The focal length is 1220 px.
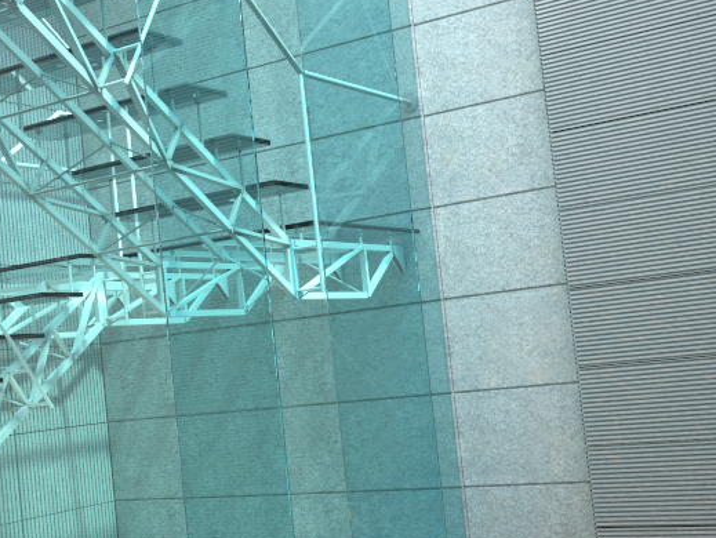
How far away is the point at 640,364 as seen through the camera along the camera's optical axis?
470 cm

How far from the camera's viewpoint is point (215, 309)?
3.58 metres

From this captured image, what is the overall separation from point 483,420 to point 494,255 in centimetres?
70

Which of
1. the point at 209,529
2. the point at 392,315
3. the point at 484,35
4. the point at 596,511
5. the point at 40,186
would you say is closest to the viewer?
the point at 40,186

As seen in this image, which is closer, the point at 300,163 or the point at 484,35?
the point at 300,163

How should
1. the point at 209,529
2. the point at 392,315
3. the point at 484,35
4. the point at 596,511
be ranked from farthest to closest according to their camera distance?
the point at 484,35 > the point at 596,511 > the point at 392,315 > the point at 209,529

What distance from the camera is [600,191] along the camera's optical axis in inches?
188

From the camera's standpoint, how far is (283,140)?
437 cm

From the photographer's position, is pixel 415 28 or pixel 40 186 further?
pixel 415 28

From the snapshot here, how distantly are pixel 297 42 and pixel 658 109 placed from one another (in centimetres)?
138

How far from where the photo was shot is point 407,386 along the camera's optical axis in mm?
4320

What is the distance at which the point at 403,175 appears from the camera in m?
4.34

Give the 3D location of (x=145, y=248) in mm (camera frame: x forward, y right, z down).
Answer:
(3628, -635, -60)

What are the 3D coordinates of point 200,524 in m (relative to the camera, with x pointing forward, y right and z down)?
(3.59, -0.47, 0.76)

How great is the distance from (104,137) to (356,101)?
1.19 meters

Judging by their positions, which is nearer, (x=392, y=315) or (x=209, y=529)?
(x=209, y=529)

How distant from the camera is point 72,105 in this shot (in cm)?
343

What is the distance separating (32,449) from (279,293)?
1.29 metres

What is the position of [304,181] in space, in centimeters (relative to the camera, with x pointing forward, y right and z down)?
(446, -20, -32)

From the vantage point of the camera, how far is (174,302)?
3.66 m

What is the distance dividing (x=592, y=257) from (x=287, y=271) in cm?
126

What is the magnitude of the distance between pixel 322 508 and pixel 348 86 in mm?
1518

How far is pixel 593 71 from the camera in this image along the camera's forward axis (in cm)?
480
